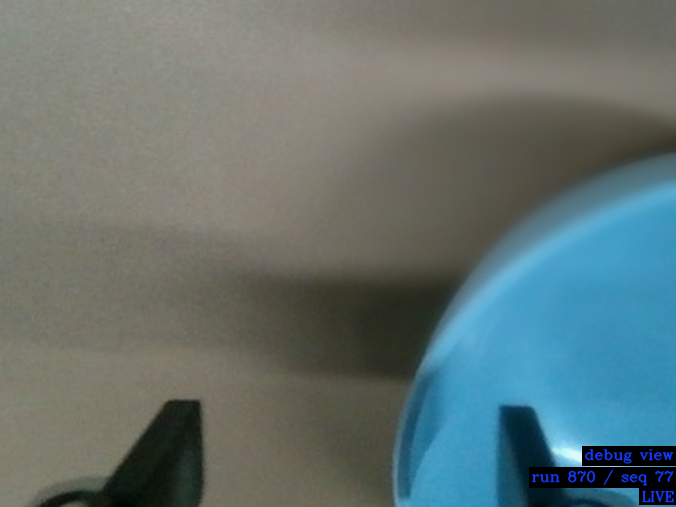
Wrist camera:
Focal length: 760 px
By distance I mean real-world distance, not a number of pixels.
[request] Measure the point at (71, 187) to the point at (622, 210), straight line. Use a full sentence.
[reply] The actual distance between the point at (71, 187) and the point at (622, 210) is close to 13.7 centimetres.
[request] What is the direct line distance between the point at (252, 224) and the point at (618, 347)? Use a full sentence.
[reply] distance from the point at (252, 224) to the point at (618, 347) is roughly 9.9 centimetres
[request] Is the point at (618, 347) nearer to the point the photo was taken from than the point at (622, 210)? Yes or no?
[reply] no
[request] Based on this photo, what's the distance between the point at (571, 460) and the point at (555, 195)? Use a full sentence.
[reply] The real-world distance between the point at (571, 460) and the point at (555, 195) is approximately 7.4 centimetres.
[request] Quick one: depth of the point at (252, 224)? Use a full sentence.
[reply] Seen from the camera, the point at (252, 224) lies at a depth of 19.6 centimetres.
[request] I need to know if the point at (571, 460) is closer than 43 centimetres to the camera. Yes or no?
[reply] yes
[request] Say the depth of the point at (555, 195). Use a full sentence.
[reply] From the lens, the point at (555, 195) is about 18.2 centimetres away.
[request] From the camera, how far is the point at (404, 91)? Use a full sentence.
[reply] From where the picture was taken, the point at (404, 91) is about 17.5 centimetres away.
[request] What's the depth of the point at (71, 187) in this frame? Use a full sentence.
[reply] Relative to the camera, the point at (71, 187) sits at a depth of 19.8 centimetres.
